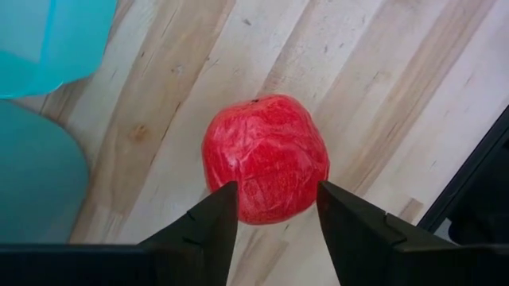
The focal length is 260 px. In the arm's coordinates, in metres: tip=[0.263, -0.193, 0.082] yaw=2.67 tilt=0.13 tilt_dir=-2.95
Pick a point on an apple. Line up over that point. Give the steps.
Apple: pixel (265, 159)
Spot straight below the gripper: (273, 172)
Gap right in the picture ≈ -0.003 m
Gap up in the picture ≈ 0.006 m
Picture right, in the arm's axes = (cos(yaw), sin(yaw)) = (cos(2.67), sin(2.67)) = (-0.891, 0.454)
Picture up, in the arm's axes = (-sin(yaw), cos(yaw)) = (-0.454, -0.891)
Move = gap right × picture right + gap up × picture up = -0.003 × (-0.891, 0.454) + 0.006 × (-0.454, -0.891) = (0.000, -0.007) m
Target = tip + move = (0.263, -0.193) + (0.000, -0.007) = (0.263, -0.200) m
Length of the move = √(0.000² + (-0.007)²) = 0.007 m
Lined up to begin with (within 0.02 m)? 0.007 < 0.02, so yes
